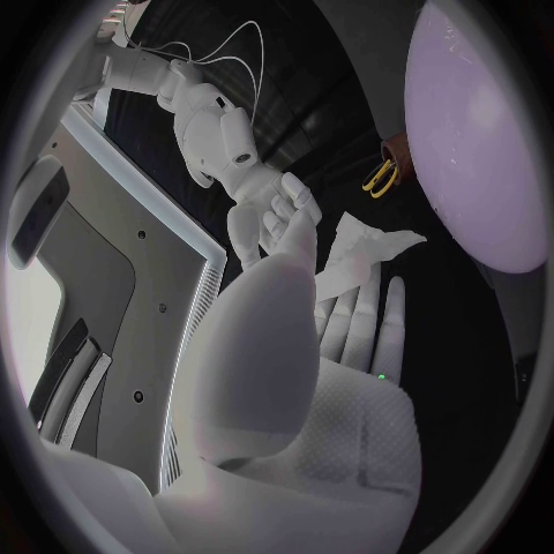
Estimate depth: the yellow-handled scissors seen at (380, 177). Approx. 25.1 centimeters
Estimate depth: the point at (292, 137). Approx. 86.5 centimeters
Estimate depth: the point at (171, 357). Approx. 102.7 centimeters
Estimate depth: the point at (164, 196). Approx. 120.7 centimeters
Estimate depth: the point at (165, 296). Approx. 110.5 centimeters
